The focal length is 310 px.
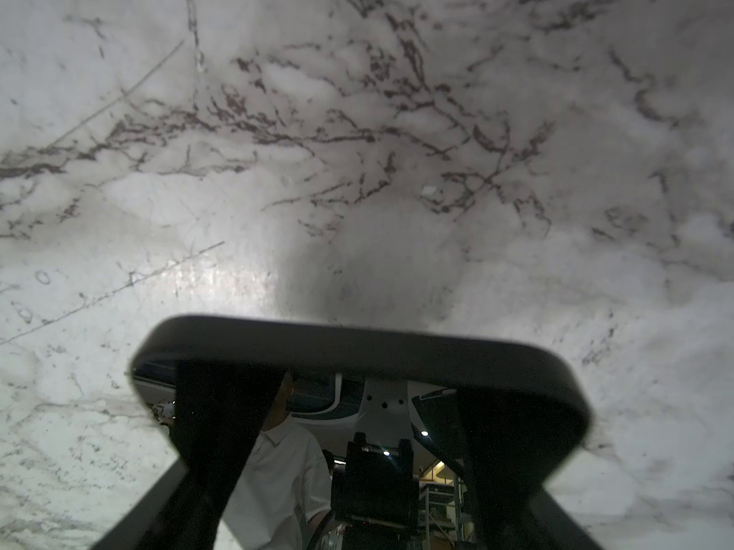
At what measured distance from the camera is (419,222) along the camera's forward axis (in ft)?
0.325

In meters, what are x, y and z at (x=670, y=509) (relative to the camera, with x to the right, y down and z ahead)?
(0.159, 0.115, 0.180)

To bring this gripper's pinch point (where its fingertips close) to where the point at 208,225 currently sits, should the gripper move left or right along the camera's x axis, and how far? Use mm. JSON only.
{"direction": "left", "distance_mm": 44}

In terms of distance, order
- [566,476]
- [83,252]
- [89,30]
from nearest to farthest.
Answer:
[89,30] → [83,252] → [566,476]

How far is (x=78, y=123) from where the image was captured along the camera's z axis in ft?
0.275

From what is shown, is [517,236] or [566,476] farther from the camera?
[566,476]

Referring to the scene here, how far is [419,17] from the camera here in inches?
2.97

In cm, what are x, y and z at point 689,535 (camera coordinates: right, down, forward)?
(17.7, 13.4, 19.1)

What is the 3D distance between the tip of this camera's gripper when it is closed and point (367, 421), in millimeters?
27

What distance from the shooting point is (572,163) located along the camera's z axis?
3.70 inches

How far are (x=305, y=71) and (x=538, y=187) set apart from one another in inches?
2.95

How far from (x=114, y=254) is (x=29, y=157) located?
36 millimetres

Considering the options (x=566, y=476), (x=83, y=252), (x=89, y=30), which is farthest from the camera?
(x=566, y=476)

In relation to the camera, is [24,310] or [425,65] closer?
[425,65]

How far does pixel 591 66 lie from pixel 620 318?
8.3cm

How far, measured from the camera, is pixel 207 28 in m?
0.075

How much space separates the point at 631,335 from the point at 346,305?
0.353 feet

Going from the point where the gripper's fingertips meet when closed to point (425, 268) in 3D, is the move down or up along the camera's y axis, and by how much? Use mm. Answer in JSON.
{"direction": "up", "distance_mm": 49}

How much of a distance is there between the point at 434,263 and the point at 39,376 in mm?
182

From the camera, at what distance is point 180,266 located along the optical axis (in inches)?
4.18

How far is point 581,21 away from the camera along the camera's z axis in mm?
78

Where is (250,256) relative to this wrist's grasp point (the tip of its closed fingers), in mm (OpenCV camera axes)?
(-32, -53, 9)

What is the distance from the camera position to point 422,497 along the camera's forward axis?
0.085 meters

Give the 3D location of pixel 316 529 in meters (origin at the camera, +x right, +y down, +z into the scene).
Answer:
(-0.016, 0.072, 0.094)

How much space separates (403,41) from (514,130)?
3.8 cm

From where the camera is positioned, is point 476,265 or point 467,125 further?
point 476,265

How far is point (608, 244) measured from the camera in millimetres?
107
